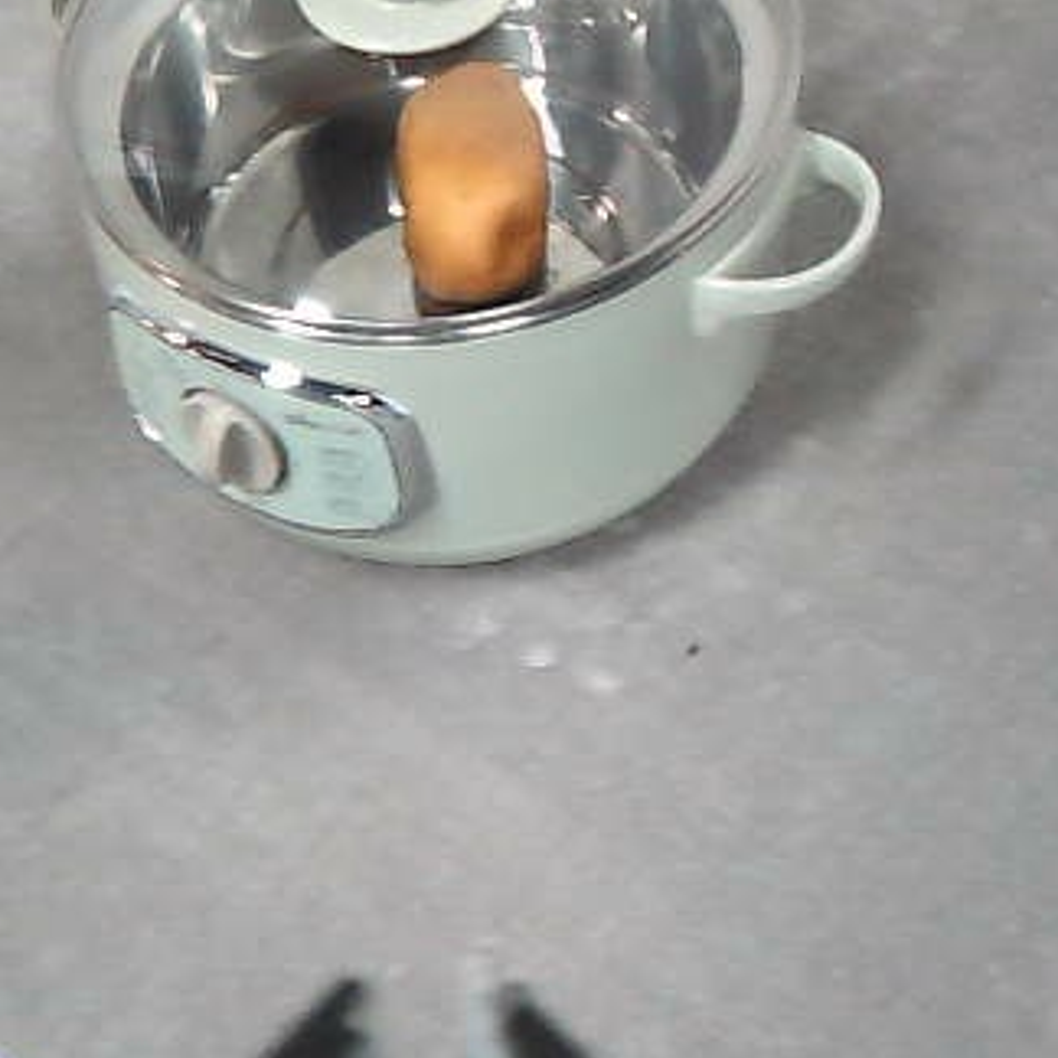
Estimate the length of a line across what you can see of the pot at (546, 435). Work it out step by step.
True size ~ 23.7 cm
Opposite edges: (96, 256), (866, 256)
Size in the image = 866 - 96 = 770 px
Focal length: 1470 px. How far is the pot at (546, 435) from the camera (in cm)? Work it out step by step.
Distance = focal length * true size / size in the image = 1470 * 23.7 / 770 = 45.2 cm
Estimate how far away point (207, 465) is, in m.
0.47
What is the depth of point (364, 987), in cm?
47.2
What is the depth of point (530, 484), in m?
0.48
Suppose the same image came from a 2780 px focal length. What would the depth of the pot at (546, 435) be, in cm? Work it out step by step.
Distance = focal length * true size / size in the image = 2780 * 23.7 / 770 = 85.6 cm
